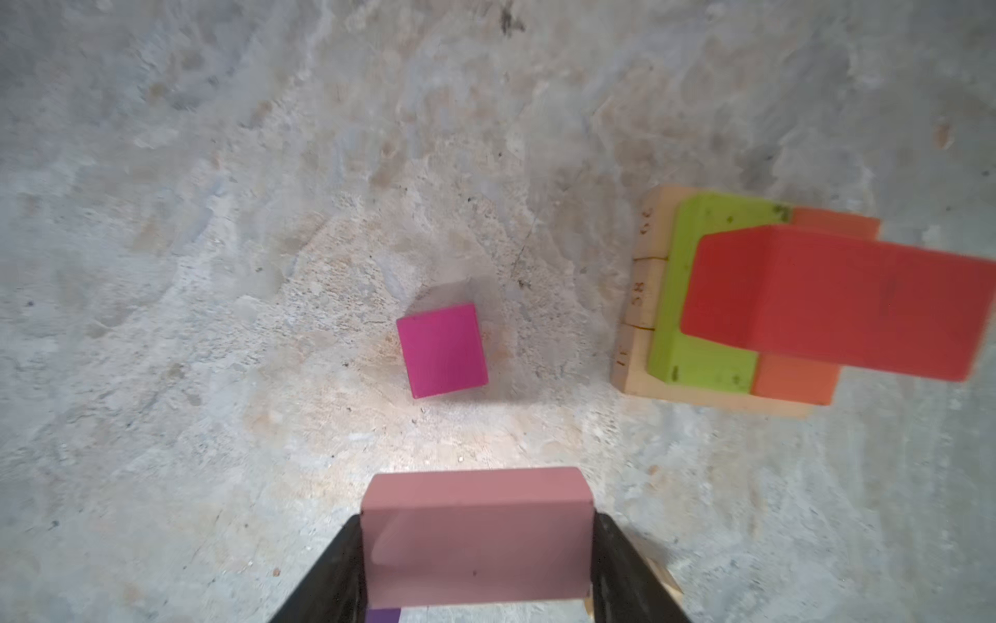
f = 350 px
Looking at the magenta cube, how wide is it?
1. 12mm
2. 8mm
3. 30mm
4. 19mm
3
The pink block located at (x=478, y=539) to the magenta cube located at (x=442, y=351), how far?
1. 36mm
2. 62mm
2
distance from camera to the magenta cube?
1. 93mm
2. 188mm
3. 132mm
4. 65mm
3
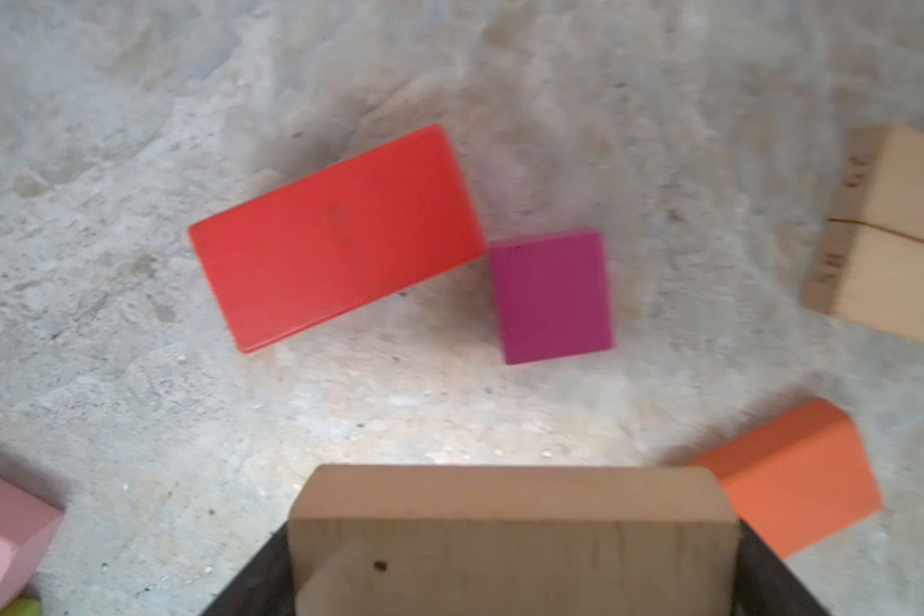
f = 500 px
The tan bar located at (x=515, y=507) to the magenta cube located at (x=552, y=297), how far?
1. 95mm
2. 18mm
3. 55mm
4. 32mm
3
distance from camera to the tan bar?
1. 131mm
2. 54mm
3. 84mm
3
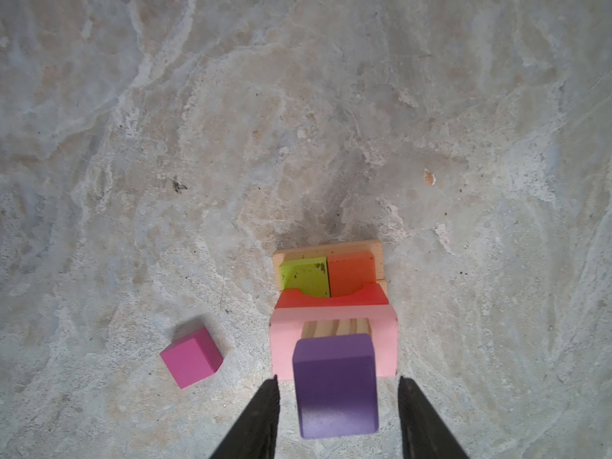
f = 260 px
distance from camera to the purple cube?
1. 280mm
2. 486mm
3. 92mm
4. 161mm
3
